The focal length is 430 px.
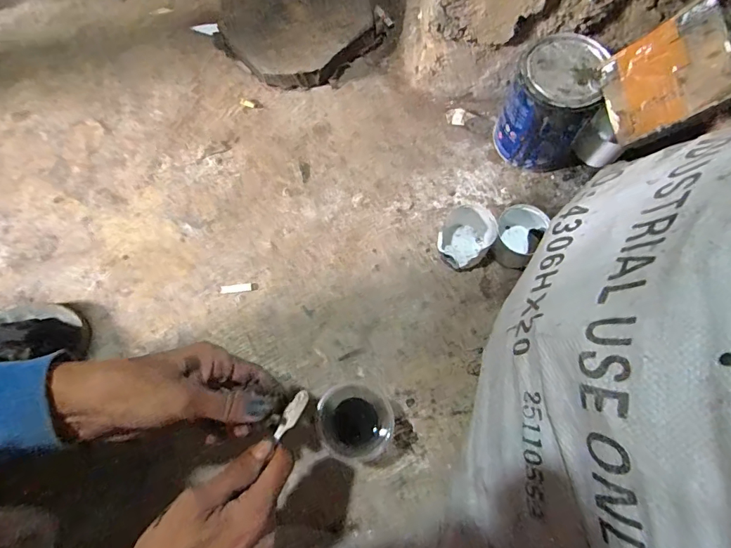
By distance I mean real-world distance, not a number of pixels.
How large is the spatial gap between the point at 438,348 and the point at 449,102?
0.362 meters

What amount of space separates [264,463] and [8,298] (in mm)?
434

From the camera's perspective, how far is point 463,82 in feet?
2.008

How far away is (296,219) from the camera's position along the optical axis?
569 millimetres

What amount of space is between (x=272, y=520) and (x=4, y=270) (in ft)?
1.596

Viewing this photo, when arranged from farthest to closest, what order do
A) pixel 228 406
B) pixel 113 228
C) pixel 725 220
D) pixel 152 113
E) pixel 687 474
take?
pixel 152 113 > pixel 113 228 > pixel 228 406 > pixel 725 220 > pixel 687 474

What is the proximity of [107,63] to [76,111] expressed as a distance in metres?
0.095

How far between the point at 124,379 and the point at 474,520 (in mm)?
292

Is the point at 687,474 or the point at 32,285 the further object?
the point at 32,285

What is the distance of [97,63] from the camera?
2.150ft

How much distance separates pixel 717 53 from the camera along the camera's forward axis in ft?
1.253

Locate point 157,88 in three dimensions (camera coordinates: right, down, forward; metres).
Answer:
(-0.306, -0.274, 0.637)

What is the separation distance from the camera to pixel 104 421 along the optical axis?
27.3 centimetres

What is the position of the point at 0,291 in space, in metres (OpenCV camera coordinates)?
(-0.444, 0.022, 0.525)

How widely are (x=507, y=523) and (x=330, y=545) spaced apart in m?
0.208

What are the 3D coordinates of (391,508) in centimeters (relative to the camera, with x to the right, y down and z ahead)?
(2.8, 24.6, 45.3)

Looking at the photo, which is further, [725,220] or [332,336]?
[332,336]

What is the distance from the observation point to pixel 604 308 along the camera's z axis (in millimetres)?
260

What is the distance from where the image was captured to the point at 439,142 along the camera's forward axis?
618 millimetres

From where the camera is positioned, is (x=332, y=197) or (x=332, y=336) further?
(x=332, y=197)

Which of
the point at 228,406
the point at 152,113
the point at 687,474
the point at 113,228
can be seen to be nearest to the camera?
the point at 687,474

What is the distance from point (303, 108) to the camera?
62.9 cm

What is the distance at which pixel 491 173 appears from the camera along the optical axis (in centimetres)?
60.2
